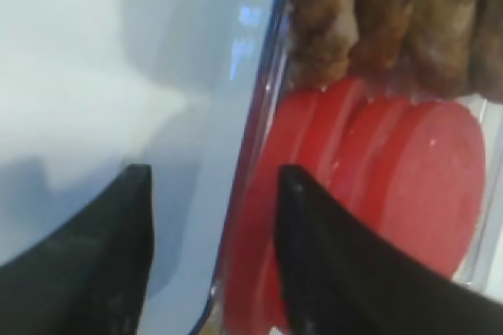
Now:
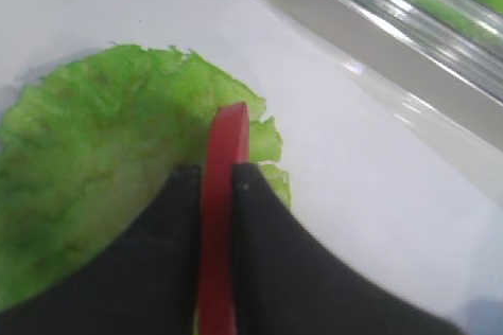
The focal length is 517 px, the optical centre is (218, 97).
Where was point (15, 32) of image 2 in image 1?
out of view
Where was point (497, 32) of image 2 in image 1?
out of view
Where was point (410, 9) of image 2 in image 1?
out of view
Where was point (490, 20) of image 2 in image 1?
out of view
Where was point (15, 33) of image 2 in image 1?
out of view
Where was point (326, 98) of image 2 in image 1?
out of view
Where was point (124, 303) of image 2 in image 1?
on the gripper
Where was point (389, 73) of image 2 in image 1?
out of view
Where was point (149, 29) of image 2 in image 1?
out of view
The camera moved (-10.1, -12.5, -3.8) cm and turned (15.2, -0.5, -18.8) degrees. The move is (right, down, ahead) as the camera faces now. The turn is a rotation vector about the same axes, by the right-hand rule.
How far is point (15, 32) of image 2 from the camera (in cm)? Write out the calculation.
Same point in image 1: out of view, so can't triangulate
Depth by eye ≈ 20.8 cm
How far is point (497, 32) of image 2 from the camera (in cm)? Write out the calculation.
Same point in image 1: out of view, so can't triangulate
Depth by eye ≈ 20.1 cm
